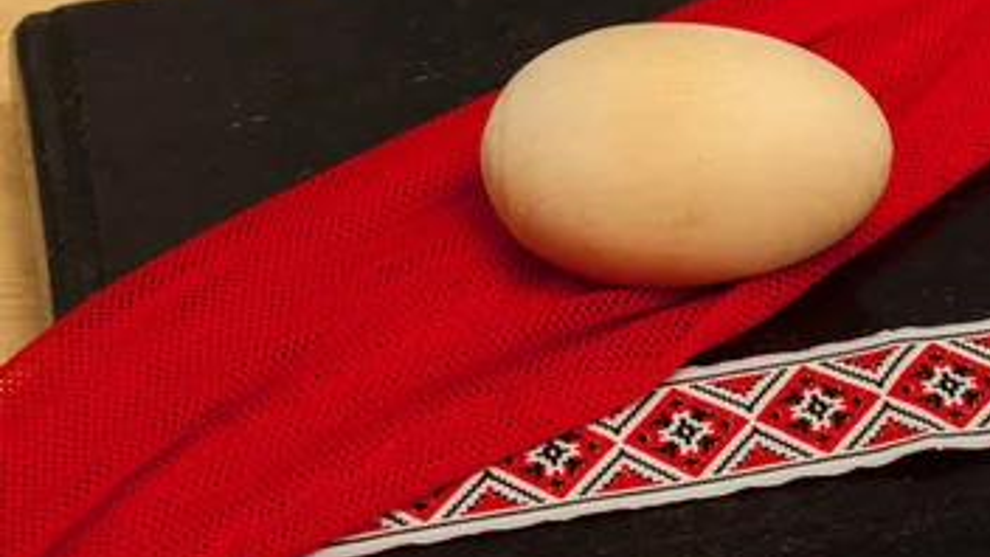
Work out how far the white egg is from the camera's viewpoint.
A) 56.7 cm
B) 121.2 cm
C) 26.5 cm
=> A) 56.7 cm
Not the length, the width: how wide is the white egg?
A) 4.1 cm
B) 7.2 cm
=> A) 4.1 cm
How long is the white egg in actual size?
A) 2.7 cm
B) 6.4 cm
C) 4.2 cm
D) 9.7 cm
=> B) 6.4 cm
